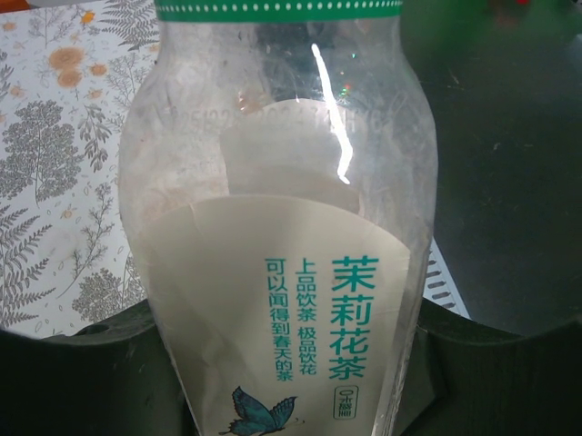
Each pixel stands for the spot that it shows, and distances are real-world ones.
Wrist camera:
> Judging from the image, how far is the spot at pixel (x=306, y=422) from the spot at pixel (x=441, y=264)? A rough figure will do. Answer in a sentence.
A string stretched from the spot at pixel (x=306, y=422) to the spot at pixel (x=441, y=264) would measure 32cm.
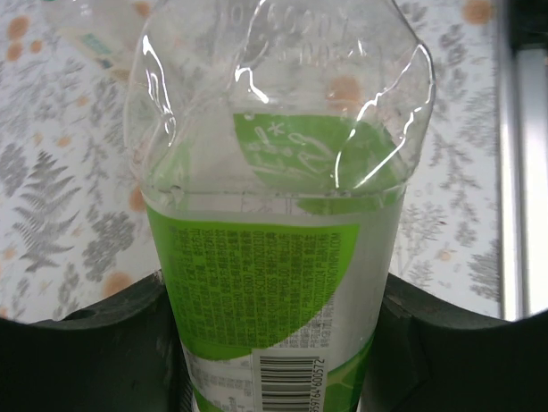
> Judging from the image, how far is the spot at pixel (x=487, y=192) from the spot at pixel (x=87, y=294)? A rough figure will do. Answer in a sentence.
A string stretched from the spot at pixel (x=487, y=192) to the spot at pixel (x=87, y=294) would measure 43cm.
